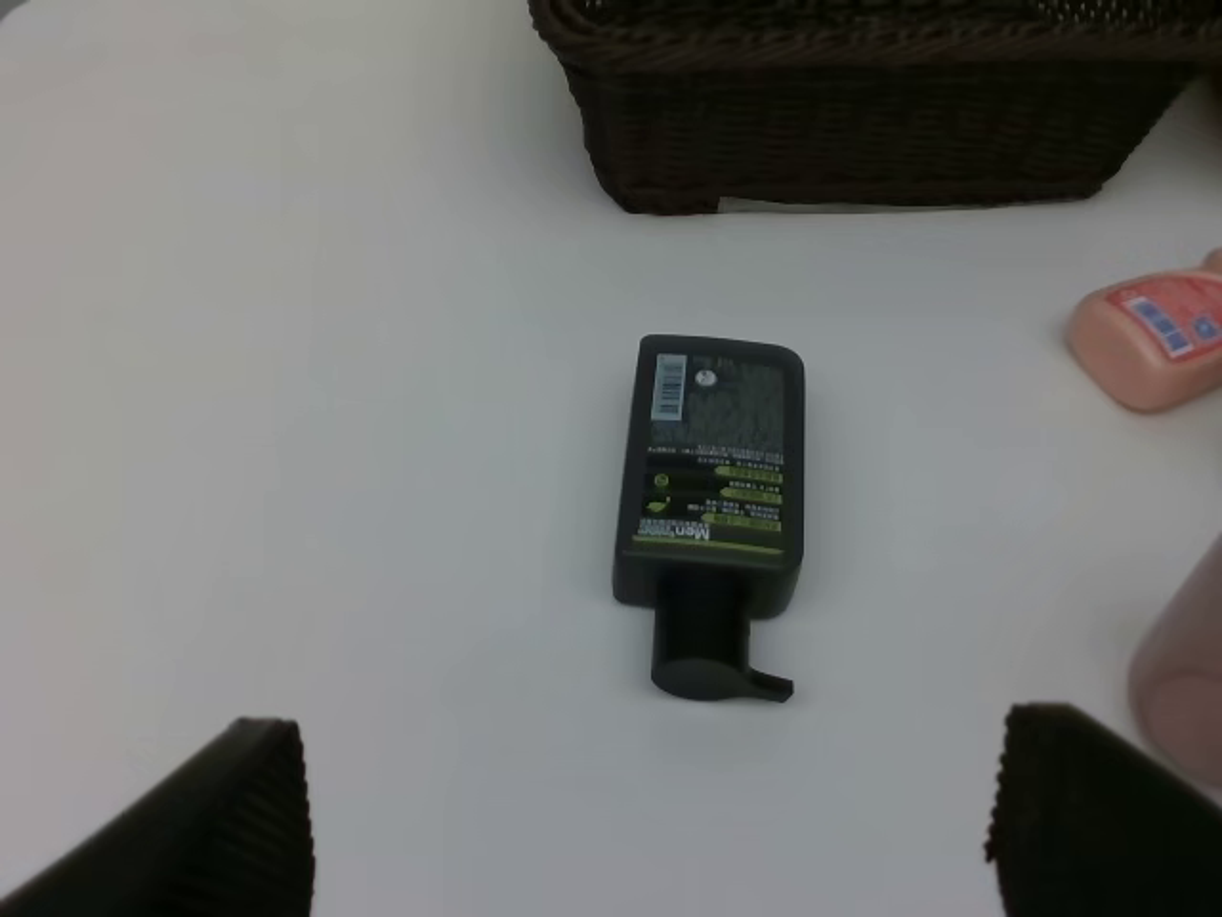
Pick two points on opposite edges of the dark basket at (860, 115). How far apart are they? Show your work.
Real span ≈ 24.4 cm
Edges: (579, 107), (1167, 107)
Span in the image = 1167 - 579 = 588 px
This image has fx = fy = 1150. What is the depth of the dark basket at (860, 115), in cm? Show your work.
Depth = focal length × real span / span in the image = 1150 × 24.4 / 588 = 47.7 cm
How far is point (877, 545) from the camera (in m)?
0.431
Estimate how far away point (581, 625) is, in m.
0.407
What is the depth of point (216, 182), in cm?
52.8
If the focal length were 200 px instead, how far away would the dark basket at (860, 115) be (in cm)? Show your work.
Depth = focal length × real span / span in the image = 200 × 24.4 / 588 = 8.3 cm
